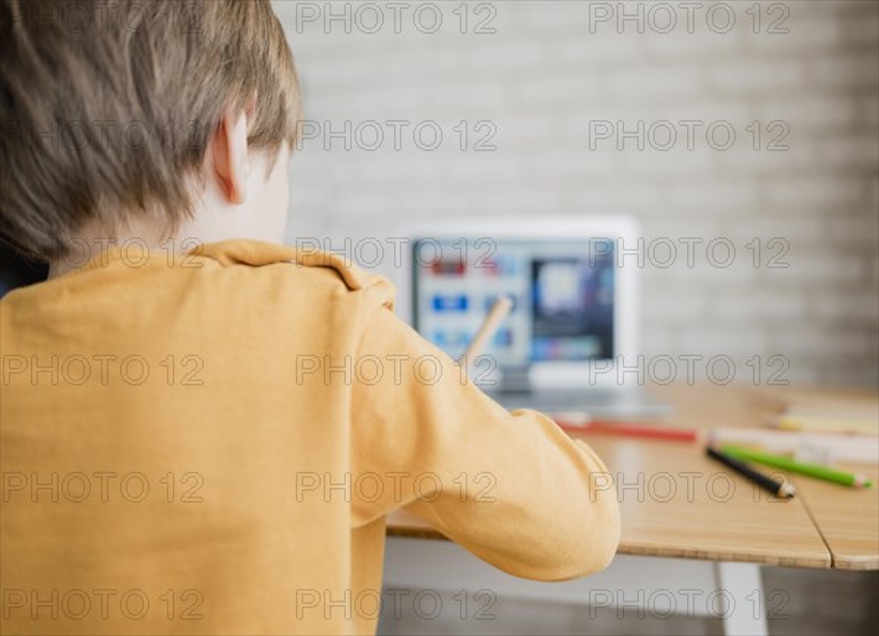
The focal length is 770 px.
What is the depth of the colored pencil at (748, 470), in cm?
85.1
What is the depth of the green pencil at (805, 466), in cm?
88.9
